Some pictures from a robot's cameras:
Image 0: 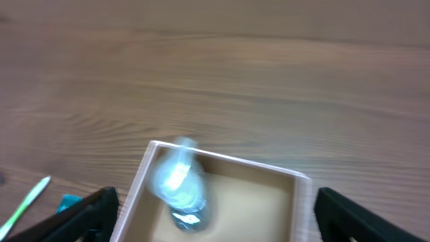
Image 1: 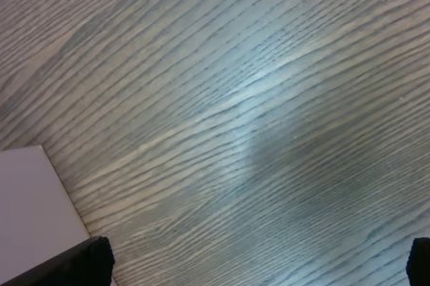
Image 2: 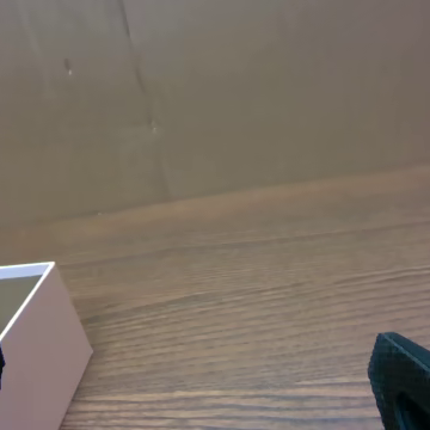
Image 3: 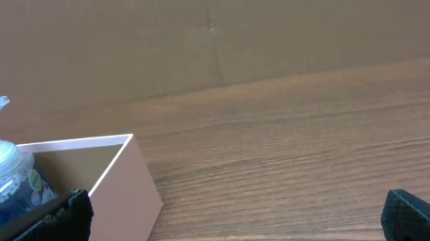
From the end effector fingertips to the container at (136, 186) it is two hundred forty-eight millimetres.
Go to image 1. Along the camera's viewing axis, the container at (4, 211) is two hundred thirty-two millimetres out.
